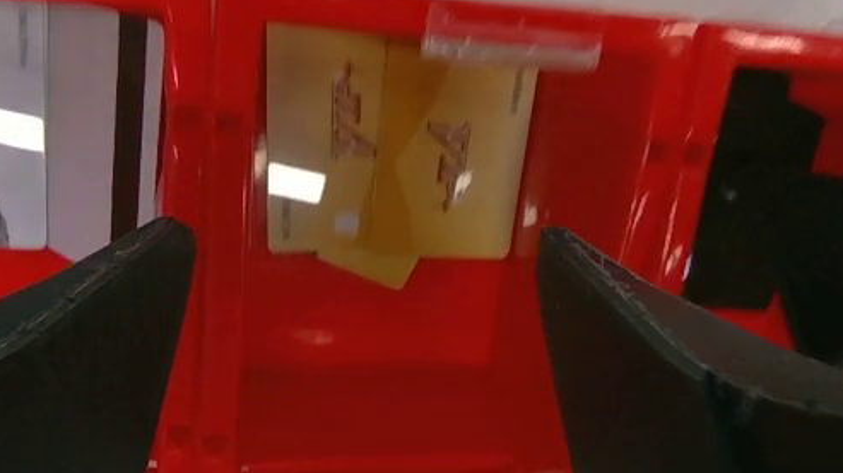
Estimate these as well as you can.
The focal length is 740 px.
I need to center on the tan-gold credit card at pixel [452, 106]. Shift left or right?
Right.

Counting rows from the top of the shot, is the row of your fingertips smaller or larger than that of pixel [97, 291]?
Smaller.

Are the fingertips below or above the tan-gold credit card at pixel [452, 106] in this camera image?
Below.

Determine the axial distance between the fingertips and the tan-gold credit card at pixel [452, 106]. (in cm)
9.9 cm.

